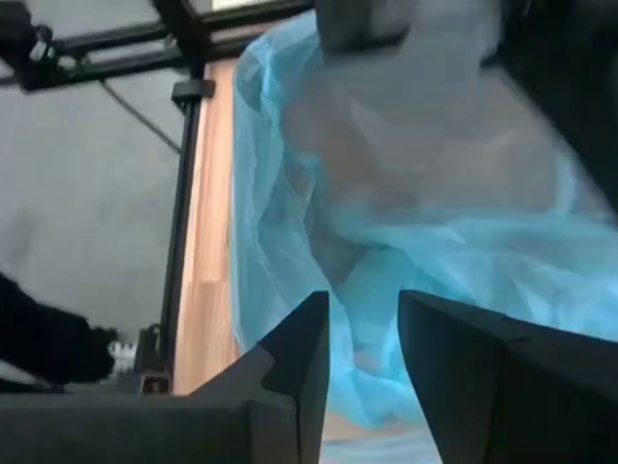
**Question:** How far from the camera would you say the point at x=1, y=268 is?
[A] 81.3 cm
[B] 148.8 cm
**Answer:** [B]

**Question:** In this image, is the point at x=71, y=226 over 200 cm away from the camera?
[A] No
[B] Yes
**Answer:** [A]

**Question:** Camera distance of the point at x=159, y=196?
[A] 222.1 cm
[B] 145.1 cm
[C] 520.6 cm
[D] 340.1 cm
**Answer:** [B]

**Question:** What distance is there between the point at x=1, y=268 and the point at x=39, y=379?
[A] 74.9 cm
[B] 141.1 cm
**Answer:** [A]

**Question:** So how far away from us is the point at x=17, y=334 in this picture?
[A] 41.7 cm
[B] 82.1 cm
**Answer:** [B]

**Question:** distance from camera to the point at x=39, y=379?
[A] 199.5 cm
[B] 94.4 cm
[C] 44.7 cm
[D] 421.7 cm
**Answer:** [B]

